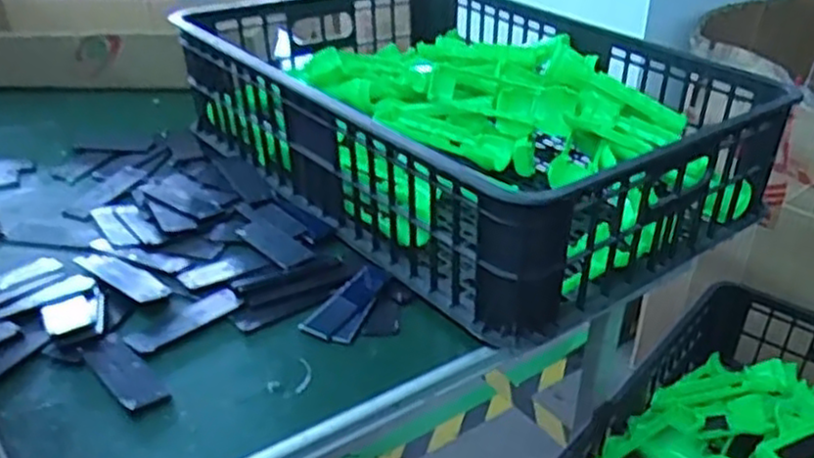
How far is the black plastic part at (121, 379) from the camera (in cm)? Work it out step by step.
Endpoints: (94, 341), (152, 406)
Real span ≈ 6.3 cm
Span in the image = √((152 - 94)² + (406 - 341)²) = 87 px
Focal length ≈ 720 px
Depth = focal length × real span / span in the image = 720 × 6.3 / 87 = 52.1 cm
